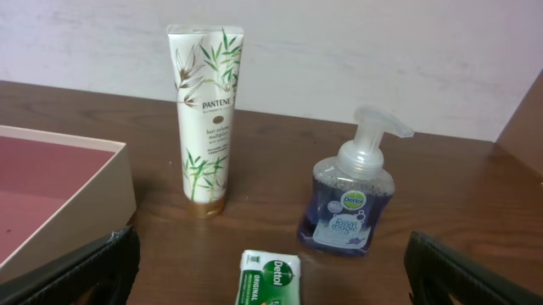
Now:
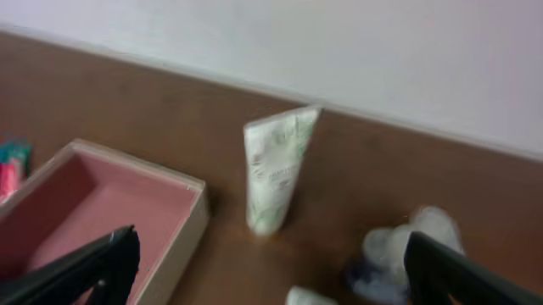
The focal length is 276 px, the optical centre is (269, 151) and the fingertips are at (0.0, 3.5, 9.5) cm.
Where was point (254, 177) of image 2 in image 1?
[185, 106]
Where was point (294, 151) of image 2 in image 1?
[225, 77]
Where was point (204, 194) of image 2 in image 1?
[126, 155]
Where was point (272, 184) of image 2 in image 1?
[206, 118]
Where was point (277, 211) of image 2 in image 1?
[216, 166]
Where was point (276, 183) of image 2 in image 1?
[210, 117]
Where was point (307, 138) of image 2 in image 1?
[236, 63]
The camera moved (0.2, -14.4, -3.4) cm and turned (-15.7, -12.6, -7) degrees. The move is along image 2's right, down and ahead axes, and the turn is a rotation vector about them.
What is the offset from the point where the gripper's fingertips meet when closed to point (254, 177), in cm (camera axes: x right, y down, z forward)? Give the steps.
In image 1: (185, 106)
Lens distortion: small
Without the rotation = (185, 106) rotated by (15.7, 12.6, 7) degrees = (255, 19)
Parallax in y = 19 − 177 = -158 px
Pixels from centre = 19 − 151 = -132 px
Depth = (focal length × move down − pixels from centre × move ahead) ÷ parallax = (276 × (-14.4) − (-132) × (-3.4)) ÷ (-158) = (-3974.4 − 448.8) ÷ (-158) = -4423.2 ÷ (-158) = 28.0 cm
Right of the camera = (x − centre x) × depth ÷ focal length = (254 − 269) × 28.0 ÷ 276 = -1.5 cm
Down from the camera = (y − centre y) × depth ÷ focal length = (177 − 151) × 28.0 ÷ 276 = 2.6 cm
From the fingertips = (right, down, depth) − fingertips = (-1.5, 2.6, 28.0) − (0.0, 3.5, 9.5) = (-1.5, -0.9, 18.5) cm
Would the fingertips close on that exact spot? no
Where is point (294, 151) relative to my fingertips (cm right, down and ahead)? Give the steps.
In image 1: (225, 77)
Lens distortion: small
Without the rotation = (225, 77) rotated by (15.7, 12.6, 7) degrees = (300, -14)
Parallax in y = -14 − 151 = -165 px
Pixels from centre = -14 − 151 = -165 px
Depth = (focal length × move down − pixels from centre × move ahead) ÷ parallax = (276 × (-14.4) − (-165) × (-3.4)) ÷ (-165) = (-3974.4 − 561) ÷ (-165) = -4535.4 ÷ (-165) = 27.5 cm
Right of the camera = (x − centre x) × depth ÷ focal length = (294 − 269) × 27.5 ÷ 276 = 2.5 cm
Down from the camera = (y − centre y) × depth ÷ focal length = (151 − 151) × 27.5 ÷ 276 = 0.0 cm
From the fingertips = (right, down, depth) − fingertips = (2.5, 0.0, 27.5) − (0.0, 3.5, 9.5) = (2.5, -3.5, 18.0) cm
Would the fingertips close on that exact spot? no
